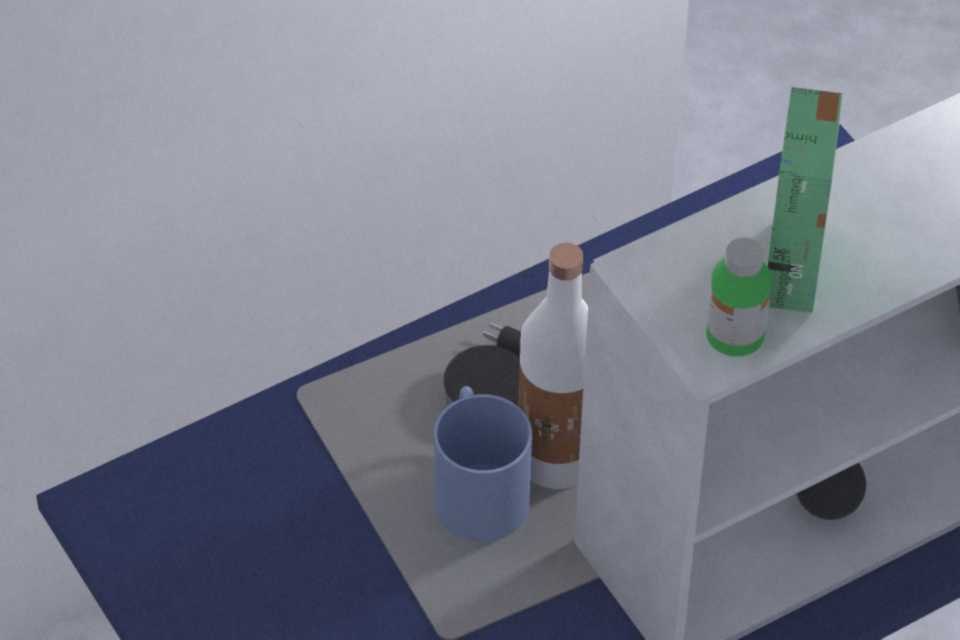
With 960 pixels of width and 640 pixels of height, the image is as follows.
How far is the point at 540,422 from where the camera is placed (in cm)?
293.5

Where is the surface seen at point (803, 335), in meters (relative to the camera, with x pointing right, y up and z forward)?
(0.267, -0.013, 2.607)

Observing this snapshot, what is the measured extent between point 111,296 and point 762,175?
0.698 m

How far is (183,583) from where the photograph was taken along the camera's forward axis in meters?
2.941

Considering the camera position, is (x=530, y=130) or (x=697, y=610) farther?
(x=530, y=130)

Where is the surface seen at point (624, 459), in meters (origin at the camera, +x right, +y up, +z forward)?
(0.126, -0.122, 2.766)

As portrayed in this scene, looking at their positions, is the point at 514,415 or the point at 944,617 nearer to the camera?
the point at 514,415

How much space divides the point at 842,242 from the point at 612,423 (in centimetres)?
26.1

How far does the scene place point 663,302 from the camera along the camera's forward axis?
103.43 inches

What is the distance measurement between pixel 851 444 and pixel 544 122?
870 millimetres

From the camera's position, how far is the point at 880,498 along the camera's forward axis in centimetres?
299.3

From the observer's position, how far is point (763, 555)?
2951 millimetres

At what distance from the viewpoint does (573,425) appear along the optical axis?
293.4 cm

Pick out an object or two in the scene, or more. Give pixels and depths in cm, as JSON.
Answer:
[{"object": "bottle", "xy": [555, 371], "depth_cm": 286.8}, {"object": "box", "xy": [803, 197], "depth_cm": 251.1}]

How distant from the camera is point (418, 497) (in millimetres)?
3002

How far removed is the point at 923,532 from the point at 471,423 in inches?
17.19

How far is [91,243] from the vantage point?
3.268 metres

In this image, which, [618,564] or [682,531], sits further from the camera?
[618,564]
